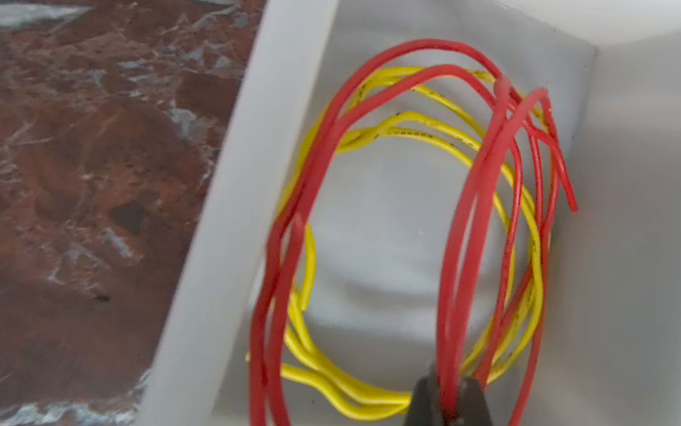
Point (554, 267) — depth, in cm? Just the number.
16.3
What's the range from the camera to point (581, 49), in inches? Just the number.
6.2
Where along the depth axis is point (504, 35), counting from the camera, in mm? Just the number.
153
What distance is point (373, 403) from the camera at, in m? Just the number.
0.169
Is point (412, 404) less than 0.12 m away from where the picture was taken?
yes
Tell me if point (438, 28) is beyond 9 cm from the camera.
yes
